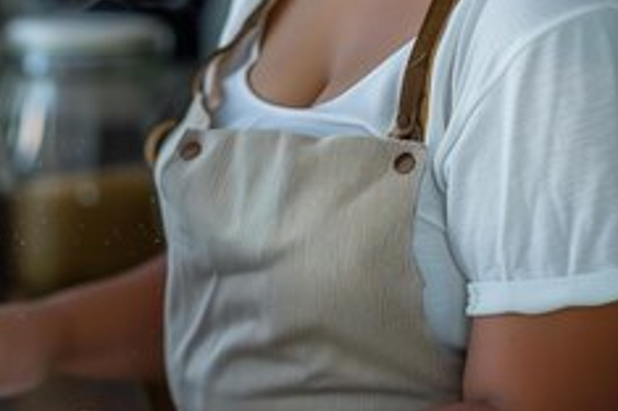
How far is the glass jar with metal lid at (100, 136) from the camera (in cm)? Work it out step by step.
Endpoints: (81, 11), (81, 284)
Real size ≈ 27.0 cm
Size in pixels = 284 - 11 = 273 px
Focal length ≈ 2470 px
Distance from the camera = focal length * real size / size in pixels = 2470 * 27.0 / 273 = 244.3 cm
